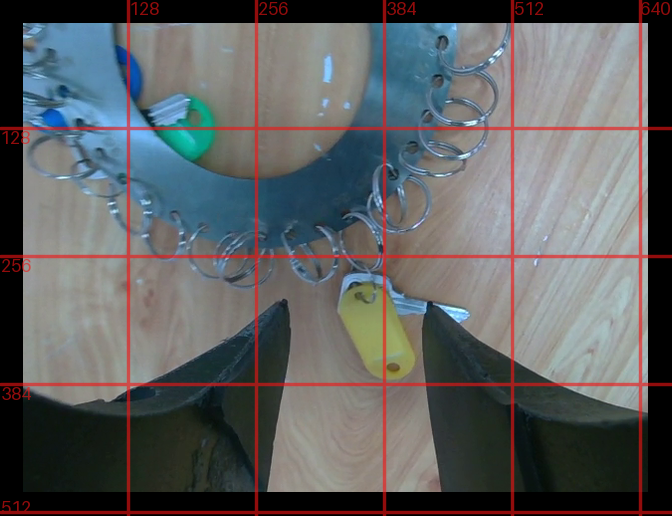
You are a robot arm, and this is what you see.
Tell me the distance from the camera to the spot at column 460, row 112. 145 millimeters.
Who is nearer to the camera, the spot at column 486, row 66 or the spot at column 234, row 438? The spot at column 234, row 438.
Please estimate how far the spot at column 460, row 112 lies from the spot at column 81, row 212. 154 millimeters.
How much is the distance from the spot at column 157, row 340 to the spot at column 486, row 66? 177 millimeters.
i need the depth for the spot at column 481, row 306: 173 millimeters.
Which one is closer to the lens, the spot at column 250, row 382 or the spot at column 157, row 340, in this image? The spot at column 250, row 382.
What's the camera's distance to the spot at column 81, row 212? 181 millimeters.
